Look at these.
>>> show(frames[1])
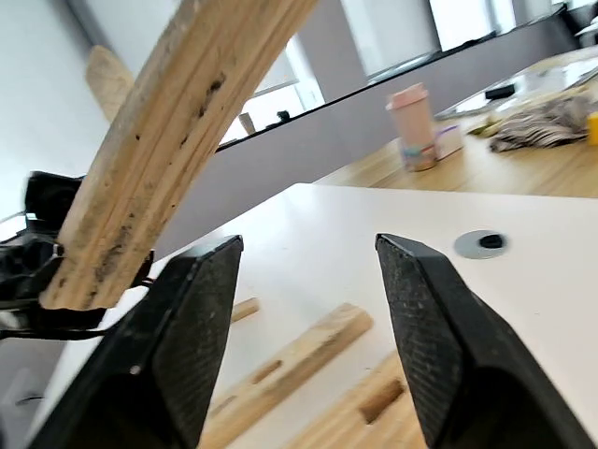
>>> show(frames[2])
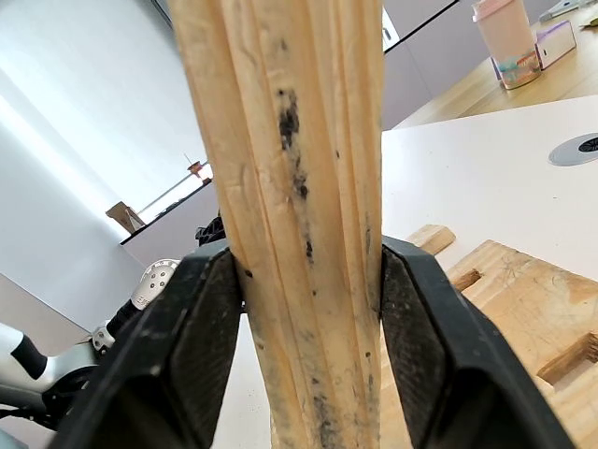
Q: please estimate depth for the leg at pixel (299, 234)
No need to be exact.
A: around 7 cm
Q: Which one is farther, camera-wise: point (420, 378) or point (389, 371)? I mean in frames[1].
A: point (389, 371)
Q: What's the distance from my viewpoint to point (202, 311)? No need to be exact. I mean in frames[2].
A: around 6 cm
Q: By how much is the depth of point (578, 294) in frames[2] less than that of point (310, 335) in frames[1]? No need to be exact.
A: 13 cm
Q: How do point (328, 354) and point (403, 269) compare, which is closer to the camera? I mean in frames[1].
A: point (403, 269)
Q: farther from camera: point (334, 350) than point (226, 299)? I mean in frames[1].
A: yes
